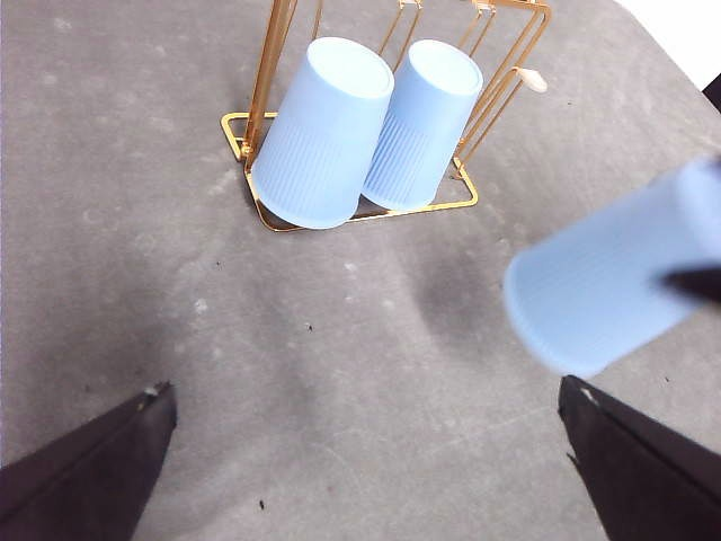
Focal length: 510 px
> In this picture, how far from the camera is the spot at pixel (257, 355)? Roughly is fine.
14 in
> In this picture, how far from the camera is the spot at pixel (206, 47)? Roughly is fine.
20 in
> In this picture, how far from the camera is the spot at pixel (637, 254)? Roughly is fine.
9 in
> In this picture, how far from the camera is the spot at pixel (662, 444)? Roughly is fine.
3 in
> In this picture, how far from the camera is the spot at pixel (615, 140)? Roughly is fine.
27 in
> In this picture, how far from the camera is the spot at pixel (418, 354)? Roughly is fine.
16 in
